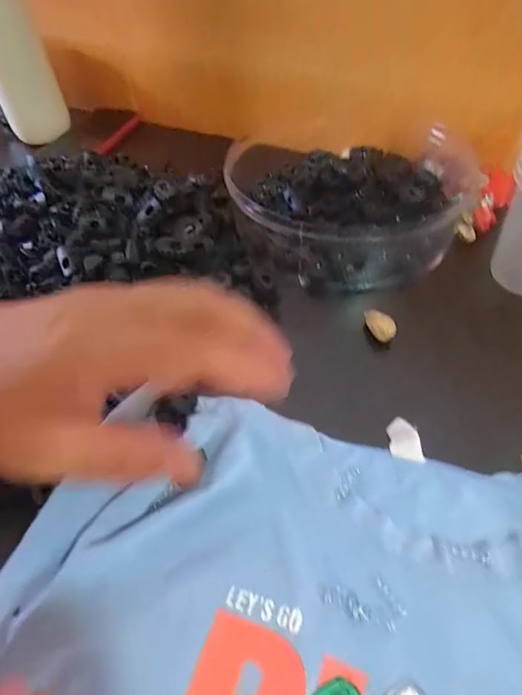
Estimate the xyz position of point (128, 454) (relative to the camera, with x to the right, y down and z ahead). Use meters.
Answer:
(-0.047, 0.038, 0.148)

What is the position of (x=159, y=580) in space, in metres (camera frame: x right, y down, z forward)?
(-0.047, 0.107, 0.193)

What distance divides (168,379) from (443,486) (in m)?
0.156

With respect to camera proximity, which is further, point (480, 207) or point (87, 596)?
point (480, 207)

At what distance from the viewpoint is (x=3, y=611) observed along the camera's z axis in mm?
187

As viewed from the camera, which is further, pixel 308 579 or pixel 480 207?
pixel 480 207

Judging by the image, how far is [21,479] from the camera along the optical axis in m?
0.145

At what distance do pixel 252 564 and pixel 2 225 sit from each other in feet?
0.946

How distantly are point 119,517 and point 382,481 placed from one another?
13.5 cm

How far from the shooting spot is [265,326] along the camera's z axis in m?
0.189

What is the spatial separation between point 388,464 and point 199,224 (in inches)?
8.15

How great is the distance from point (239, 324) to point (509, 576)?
16.8 centimetres

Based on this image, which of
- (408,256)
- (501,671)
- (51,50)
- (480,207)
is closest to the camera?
(501,671)

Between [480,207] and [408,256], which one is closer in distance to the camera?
[408,256]

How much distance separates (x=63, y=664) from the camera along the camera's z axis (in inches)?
6.95

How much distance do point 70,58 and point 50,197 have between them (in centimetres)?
29.9

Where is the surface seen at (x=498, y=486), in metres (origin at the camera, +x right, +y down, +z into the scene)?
(0.121, 0.071, 0.213)

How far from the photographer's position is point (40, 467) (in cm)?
14.1

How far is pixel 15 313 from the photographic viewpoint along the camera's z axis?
154mm

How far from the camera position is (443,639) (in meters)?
0.178

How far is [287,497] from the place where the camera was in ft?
0.702

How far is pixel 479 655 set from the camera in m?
0.174

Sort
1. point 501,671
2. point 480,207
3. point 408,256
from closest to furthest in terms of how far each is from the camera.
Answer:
1. point 501,671
2. point 408,256
3. point 480,207
